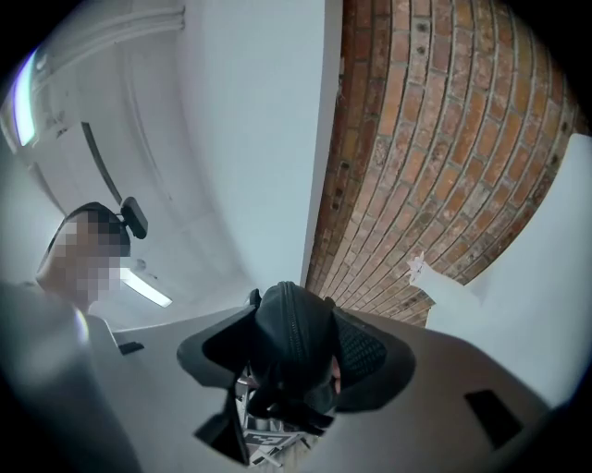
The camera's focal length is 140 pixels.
Who is nearer to the camera, point (262, 192) or point (178, 268)?
Point (262, 192)

Which is at less depth: point (292, 245) or point (286, 207)?
Point (286, 207)

How far is point (178, 312) from where the picture was taken?
Roughly 2.262 m

Find the depth of point (379, 278).
Roughly 0.666 m

I need to know if point (187, 126) is closer than 0.7 m to the camera. Return a boolean.
False

